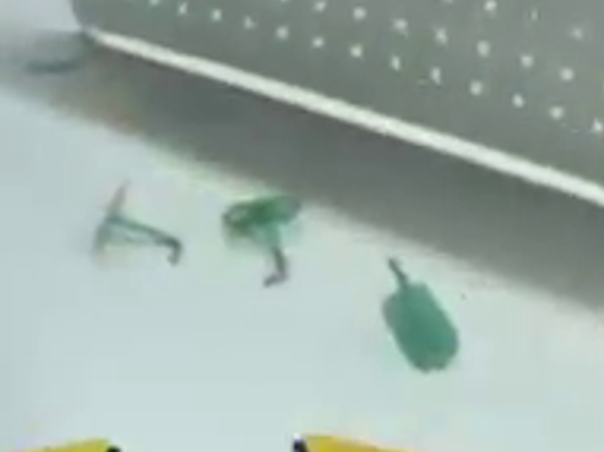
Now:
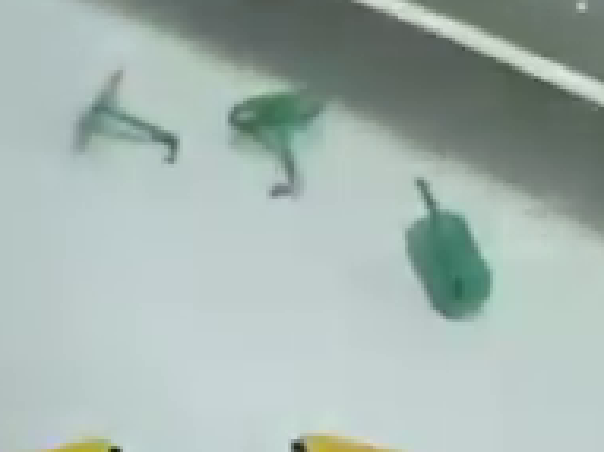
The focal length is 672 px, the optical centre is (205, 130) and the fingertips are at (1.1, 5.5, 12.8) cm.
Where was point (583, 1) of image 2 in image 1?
[519, 97]
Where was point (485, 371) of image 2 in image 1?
[460, 415]
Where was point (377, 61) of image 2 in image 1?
[349, 167]
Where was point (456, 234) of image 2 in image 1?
[424, 303]
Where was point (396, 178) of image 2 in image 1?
[370, 260]
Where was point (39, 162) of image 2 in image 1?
[48, 262]
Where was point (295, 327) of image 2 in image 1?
[293, 390]
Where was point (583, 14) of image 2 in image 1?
[520, 108]
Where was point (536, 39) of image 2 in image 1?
[483, 135]
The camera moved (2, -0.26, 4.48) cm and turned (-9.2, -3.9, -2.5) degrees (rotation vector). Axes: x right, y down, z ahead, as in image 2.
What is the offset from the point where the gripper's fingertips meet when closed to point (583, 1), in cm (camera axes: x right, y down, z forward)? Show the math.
In image 1: (519, 97)
Lens distortion: too large to triangulate
Depth ≈ 28.2 cm
Right of the camera ≈ 18.2 cm
Down from the camera ≈ -6.2 cm
From the fingertips = (right, down, depth) - fingertips = (18.2, -6.2, 28.2) - (1.1, 5.5, 12.8) = (17.1, -11.7, 15.4) cm
Is that point where the fingertips would close? no
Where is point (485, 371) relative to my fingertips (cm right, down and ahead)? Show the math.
In image 1: (460, 415)
Lens distortion: too large to triangulate
Depth ≈ 20.6 cm
Right of the camera ≈ 9.6 cm
Down from the camera ≈ 8.3 cm
From the fingertips = (right, down, depth) - fingertips = (9.6, 8.3, 20.6) - (1.1, 5.5, 12.8) = (8.5, 2.8, 7.8) cm
Is that point where the fingertips would close? no
